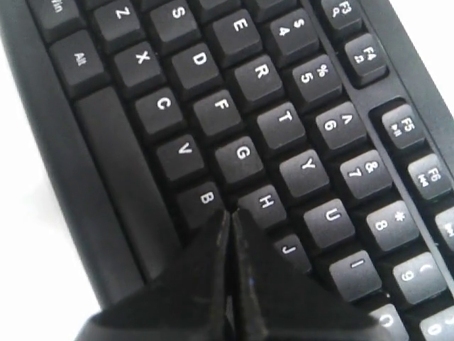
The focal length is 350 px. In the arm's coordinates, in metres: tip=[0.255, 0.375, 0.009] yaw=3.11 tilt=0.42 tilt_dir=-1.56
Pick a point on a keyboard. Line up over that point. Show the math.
Keyboard: pixel (295, 113)
Where the gripper would land: (230, 252)
Offset right in the picture ≈ 0.022 m
Offset up in the picture ≈ 0.050 m
Picture right, in the arm's axes = (cos(yaw), sin(yaw)) = (cos(3.11), sin(3.11)) = (-1.000, 0.032)
Picture up, in the arm's axes = (-sin(yaw), cos(yaw)) = (-0.032, -1.000)
Move = offset right × picture right + offset up × picture up = 0.022 × (-1.000, 0.032) + 0.050 × (-0.032, -1.000) = (-0.024, -0.049) m
Goal = tip + move = (0.255, 0.375) + (-0.024, -0.049) = (0.231, 0.326) m
Distance to move = √((-0.024)² + (-0.049)²) = 0.055 m
Lined up before moving (within 0.02 m)? 0.055 ≥ 0.02, so no
